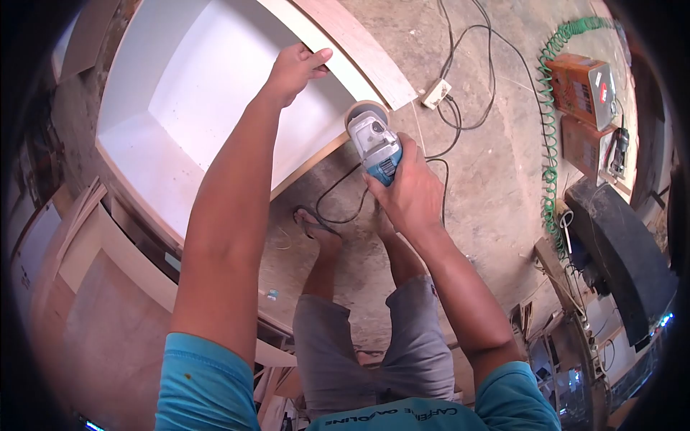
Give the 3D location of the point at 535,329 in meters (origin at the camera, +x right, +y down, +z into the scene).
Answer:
(2.202, 1.279, 1.633)

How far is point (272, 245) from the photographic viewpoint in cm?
103.0

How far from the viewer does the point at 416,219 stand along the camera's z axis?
0.29m

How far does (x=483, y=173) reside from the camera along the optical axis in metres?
0.72

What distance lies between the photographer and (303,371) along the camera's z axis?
480 mm

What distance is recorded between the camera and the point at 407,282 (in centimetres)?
57.6

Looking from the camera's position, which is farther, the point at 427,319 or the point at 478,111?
the point at 478,111

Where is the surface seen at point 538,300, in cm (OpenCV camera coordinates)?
(166.4, 69.8, 129.1)

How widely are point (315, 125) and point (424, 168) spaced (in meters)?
0.47

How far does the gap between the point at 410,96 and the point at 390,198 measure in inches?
6.93

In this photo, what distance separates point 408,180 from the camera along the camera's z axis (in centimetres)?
28.2

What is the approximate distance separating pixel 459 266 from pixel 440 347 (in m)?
0.29

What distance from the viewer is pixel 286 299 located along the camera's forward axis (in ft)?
4.20

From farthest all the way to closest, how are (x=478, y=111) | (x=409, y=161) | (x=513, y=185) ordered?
(x=513, y=185), (x=478, y=111), (x=409, y=161)

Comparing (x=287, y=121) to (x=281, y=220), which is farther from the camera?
(x=281, y=220)

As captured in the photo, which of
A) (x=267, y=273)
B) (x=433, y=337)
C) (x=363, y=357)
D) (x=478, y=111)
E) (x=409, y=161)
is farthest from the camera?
(x=363, y=357)

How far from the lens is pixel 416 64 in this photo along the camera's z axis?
1.697 feet

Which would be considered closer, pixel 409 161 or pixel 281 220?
pixel 409 161

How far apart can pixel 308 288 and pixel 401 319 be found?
31.9 centimetres

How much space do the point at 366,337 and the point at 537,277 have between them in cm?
141.8

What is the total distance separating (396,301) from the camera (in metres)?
0.59

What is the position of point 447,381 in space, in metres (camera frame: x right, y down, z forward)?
(0.235, 0.379, 0.378)

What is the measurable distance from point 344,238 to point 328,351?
55.4cm
